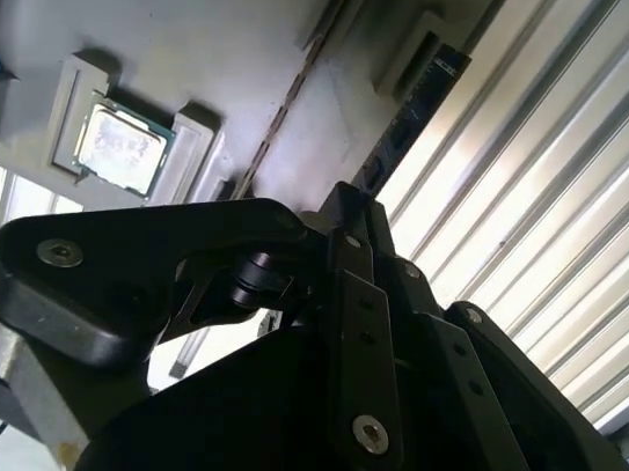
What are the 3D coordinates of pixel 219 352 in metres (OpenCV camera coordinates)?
(-0.058, 0.071, 0.283)

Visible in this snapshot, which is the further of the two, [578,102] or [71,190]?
[71,190]

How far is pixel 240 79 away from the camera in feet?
0.640

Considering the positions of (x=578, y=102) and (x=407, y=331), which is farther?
(x=578, y=102)

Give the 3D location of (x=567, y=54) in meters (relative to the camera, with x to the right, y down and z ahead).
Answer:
(0.107, -0.077, 0.187)

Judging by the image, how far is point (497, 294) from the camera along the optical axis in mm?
248

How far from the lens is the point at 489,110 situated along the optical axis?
7.90 inches

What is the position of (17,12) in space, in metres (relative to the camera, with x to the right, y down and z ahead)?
(-0.120, -0.091, 0.188)

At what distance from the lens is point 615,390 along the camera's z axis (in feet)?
0.907

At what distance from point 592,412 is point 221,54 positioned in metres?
0.304

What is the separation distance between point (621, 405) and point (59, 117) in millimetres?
354

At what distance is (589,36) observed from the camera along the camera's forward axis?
183 millimetres

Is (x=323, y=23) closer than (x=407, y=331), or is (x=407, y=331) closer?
(x=407, y=331)

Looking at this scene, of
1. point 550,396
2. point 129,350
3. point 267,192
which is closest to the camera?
point 129,350

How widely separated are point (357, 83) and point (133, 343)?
0.505ft

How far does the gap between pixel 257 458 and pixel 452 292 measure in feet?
0.671

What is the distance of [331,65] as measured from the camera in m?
0.190

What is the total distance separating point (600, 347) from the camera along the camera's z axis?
0.261 metres

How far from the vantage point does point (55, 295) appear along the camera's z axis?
6.9 cm

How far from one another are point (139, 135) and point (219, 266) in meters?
0.123

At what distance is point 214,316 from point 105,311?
0.118ft

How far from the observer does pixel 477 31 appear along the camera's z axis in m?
0.185

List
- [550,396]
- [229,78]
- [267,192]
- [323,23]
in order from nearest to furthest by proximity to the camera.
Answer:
[550,396]
[323,23]
[229,78]
[267,192]
